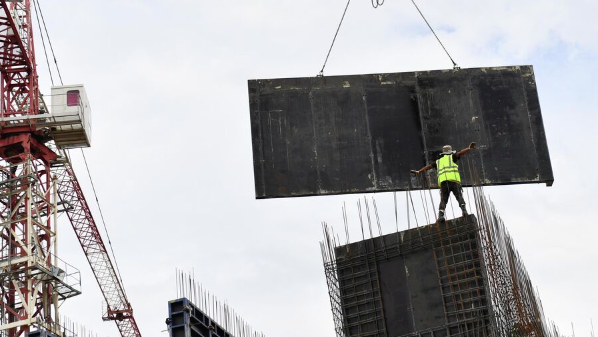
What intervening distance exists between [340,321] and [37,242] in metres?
29.1

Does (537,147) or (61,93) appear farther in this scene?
(61,93)

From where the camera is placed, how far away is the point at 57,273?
49078mm

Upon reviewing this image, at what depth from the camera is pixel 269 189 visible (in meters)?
25.3

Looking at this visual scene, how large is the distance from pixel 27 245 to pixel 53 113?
6691mm

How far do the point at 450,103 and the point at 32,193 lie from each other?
29167 mm

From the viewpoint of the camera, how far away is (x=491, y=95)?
26455 mm

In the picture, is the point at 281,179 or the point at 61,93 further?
the point at 61,93

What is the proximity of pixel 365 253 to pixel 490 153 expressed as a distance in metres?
4.67

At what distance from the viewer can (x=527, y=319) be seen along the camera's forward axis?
24.8 meters

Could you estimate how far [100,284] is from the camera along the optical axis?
68.1 meters

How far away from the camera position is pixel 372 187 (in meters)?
25.5

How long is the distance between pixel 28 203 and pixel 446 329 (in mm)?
32489

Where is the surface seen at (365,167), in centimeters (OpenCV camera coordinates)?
(161, -3, 2570)

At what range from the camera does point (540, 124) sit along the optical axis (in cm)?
2634

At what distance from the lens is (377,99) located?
2652 cm

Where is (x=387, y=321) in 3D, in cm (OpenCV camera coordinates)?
(189, 328, 2271)

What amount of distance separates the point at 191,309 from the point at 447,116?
27.1 feet

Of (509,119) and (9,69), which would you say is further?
(9,69)

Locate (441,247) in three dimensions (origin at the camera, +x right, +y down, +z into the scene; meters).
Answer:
(3.05, 1.69, 22.60)

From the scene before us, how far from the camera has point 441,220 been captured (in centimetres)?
2281
